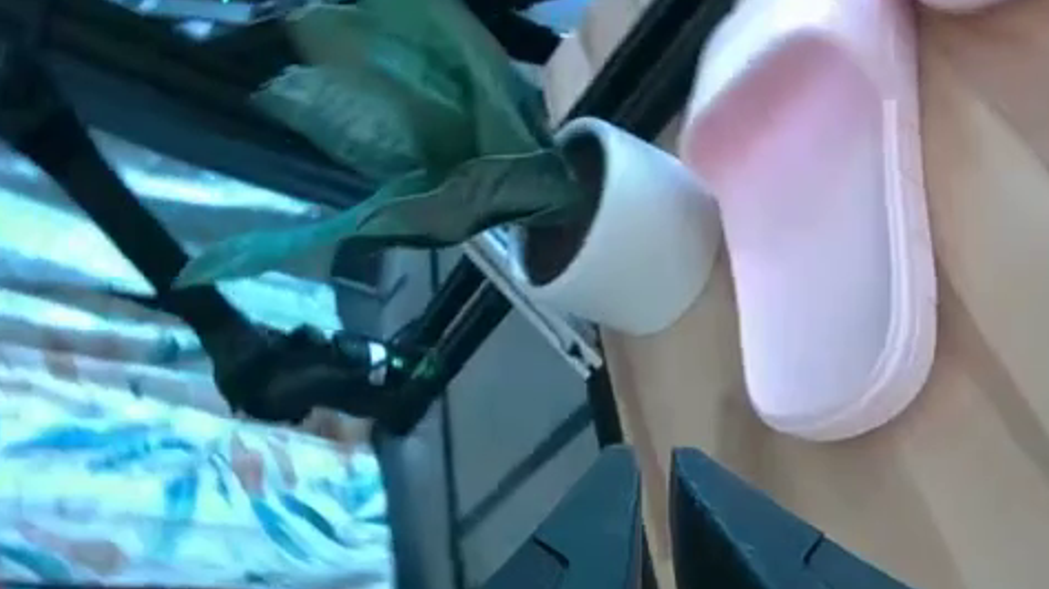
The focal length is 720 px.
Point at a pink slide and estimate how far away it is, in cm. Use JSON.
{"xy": [797, 145], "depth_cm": 30.1}
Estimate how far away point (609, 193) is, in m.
0.334
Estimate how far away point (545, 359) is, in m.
0.483
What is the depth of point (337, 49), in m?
0.241
